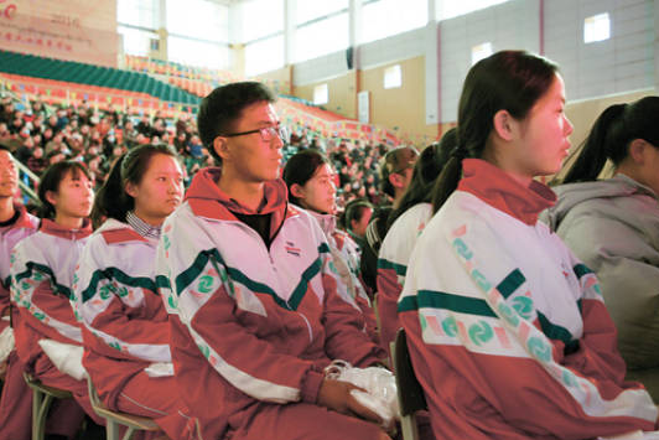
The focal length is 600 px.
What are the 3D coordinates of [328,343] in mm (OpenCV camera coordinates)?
(-2, 386, 1881)

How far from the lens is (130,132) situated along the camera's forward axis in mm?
11358

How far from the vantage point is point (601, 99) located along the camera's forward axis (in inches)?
589

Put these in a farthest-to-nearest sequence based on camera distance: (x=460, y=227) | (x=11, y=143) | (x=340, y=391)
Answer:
(x=11, y=143), (x=340, y=391), (x=460, y=227)

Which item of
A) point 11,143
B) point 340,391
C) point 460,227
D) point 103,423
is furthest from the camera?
point 11,143

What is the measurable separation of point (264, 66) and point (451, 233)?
2493 centimetres

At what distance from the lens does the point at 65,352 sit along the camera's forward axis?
2.45m

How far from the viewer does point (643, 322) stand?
1.55 meters

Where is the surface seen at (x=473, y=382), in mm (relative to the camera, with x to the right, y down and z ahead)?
(266, 300, 1125)

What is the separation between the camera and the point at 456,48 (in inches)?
713

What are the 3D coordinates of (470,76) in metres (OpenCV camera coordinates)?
(0.31, -0.31, 1.34)

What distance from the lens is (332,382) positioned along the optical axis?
1.50 m

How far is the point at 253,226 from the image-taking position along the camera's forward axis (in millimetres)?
1805

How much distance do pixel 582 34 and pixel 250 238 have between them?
1591cm

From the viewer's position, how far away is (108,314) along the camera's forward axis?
223 cm

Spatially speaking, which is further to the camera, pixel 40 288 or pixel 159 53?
pixel 159 53

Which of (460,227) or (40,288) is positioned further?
(40,288)

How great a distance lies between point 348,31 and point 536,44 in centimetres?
755

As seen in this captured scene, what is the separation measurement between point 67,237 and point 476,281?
2398mm

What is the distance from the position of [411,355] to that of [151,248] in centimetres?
147

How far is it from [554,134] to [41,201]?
271cm

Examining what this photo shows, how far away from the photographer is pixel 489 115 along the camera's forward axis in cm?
131
